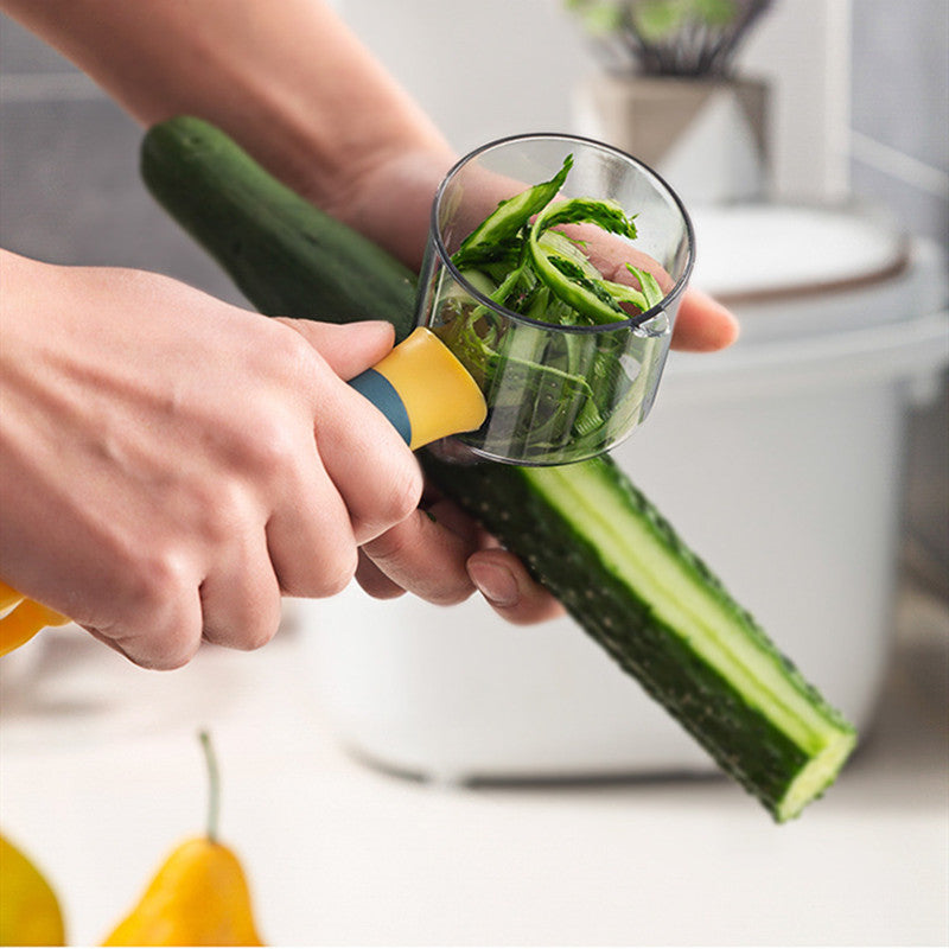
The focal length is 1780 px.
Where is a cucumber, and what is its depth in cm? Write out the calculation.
Location: (533, 503)
Endpoints: (153, 129), (829, 782)
Size in pixels = sqrt((829 - 153)^2 + (782 - 129)^2) = 940 px
Real size ≈ 26.3 cm
Distance from the camera = focal length * real size / size in pixels = 1780 * 26.3 / 940 = 49.8 cm
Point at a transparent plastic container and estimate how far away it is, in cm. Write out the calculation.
Location: (553, 357)
Endpoints: (551, 464), (560, 137)
Size in pixels = sqrt((560 - 551)^2 + (464 - 137)^2) = 327 px
Real size ≈ 7.6 cm
Distance from the camera = focal length * real size / size in pixels = 1780 * 7.6 / 327 = 41.4 cm
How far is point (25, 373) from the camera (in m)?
0.371
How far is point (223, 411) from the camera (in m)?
0.376
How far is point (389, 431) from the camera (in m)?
0.403
